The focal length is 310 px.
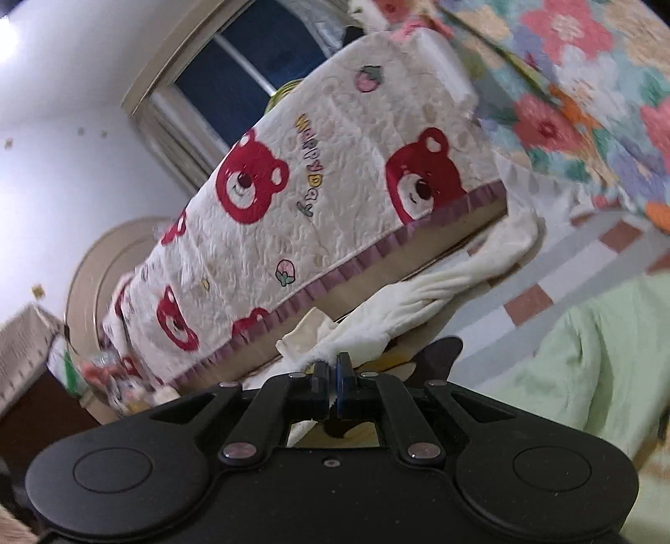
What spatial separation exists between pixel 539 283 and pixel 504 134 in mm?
351

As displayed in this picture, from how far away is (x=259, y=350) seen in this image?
1024 millimetres

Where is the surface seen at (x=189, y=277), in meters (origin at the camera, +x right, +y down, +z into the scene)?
(-0.470, -0.038, 0.949)

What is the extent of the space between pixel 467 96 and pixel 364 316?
21.42 inches

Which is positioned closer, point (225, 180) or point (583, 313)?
point (583, 313)

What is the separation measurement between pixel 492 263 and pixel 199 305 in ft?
2.90

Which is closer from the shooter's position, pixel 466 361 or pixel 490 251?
pixel 466 361

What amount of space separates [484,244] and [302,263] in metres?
0.48

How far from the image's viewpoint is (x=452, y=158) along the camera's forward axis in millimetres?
667

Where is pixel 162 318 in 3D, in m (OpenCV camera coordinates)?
(-0.644, 0.114, 1.054)

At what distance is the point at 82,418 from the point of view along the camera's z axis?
75.4 centimetres

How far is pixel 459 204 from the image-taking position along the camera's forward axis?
0.70m

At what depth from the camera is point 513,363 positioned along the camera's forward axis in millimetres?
352

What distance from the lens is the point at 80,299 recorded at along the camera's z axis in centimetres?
133.3

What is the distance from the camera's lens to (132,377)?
112.3 cm

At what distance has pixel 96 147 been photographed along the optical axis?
6.512 ft

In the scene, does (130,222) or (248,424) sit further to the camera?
(130,222)

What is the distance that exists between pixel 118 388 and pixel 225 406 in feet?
4.32

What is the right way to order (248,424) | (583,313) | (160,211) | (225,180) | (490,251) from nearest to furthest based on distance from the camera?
(248,424) → (583,313) → (490,251) → (225,180) → (160,211)

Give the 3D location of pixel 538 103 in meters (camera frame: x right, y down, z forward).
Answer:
(0.447, -0.400, 0.465)

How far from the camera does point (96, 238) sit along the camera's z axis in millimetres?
1723

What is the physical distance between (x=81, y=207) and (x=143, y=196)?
632mm

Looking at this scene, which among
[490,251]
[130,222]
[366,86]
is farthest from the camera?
[130,222]
